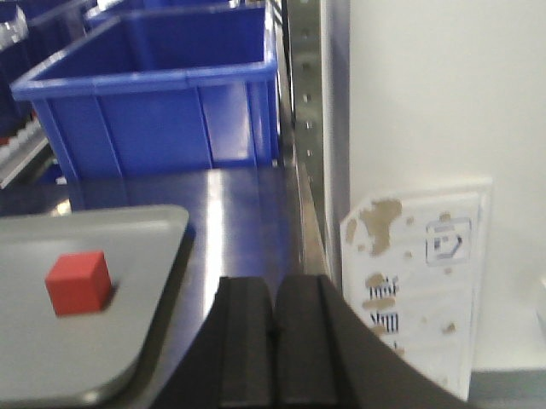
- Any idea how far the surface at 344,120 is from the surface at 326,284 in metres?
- 0.687 m
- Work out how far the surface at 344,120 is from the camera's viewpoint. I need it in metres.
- 0.766 m
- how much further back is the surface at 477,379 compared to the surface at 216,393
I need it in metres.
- 0.992 m
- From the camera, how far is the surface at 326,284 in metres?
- 0.105 m
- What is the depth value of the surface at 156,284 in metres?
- 0.355 m
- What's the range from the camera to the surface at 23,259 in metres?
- 0.427 m
